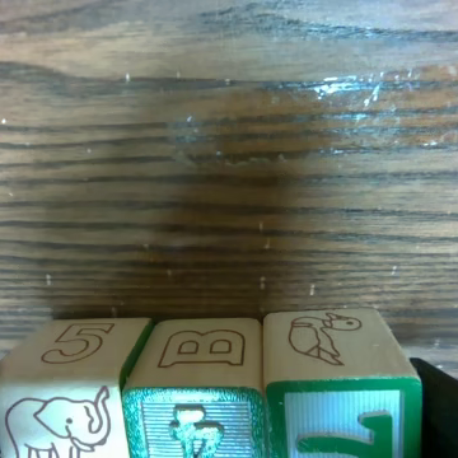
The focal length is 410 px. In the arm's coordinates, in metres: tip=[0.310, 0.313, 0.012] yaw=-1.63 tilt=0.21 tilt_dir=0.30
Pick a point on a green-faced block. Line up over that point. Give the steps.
Green-faced block: pixel (341, 381)
Spot straight below the gripper: (211, 379)
Gap right in the image ≈ 0.025 m
Gap up in the image ≈ 0.012 m
Image right, in the arm's axes = (cos(yaw), sin(yaw)) = (cos(-1.63), sin(-1.63)) = (-0.059, -0.998)
Image up, in the arm's axes = (-sin(yaw), cos(yaw)) = (0.998, -0.059)
Move = gap right × image right + gap up × image up = 0.025 × (-0.059, -0.998) + 0.012 × (0.998, -0.059) = (0.011, -0.026) m
New position = tip + move = (0.310, 0.313) + (0.011, -0.026) = (0.321, 0.287) m
Length of the move = √(0.011² + (-0.026)²) = 0.028 m
Lined up before moving (within 0.02 m)? 0.028 ≥ 0.02, so no
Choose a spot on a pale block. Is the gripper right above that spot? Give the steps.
Pale block: pixel (59, 377)
Spot straight below the gripper: (211, 379)
Gap right in the image ≈ -0.030 m
Gap up in the image ≈ 0.008 m
Image right, in the arm's axes = (cos(yaw), sin(yaw)) = (cos(-1.63), sin(-1.63)) = (-0.059, -0.998)
Image up, in the arm's axes = (-sin(yaw), cos(yaw)) = (0.998, -0.059)
Move = gap right × image right + gap up × image up = -0.030 × (-0.059, -0.998) + 0.008 × (0.998, -0.059) = (0.010, 0.029) m
New position = tip + move = (0.310, 0.313) + (0.010, 0.029) = (0.320, 0.342) m
Length of the move = √(0.010² + 0.029²) = 0.031 m
Lined up (within 0.02 m)? 0.031 ≥ 0.02, so no
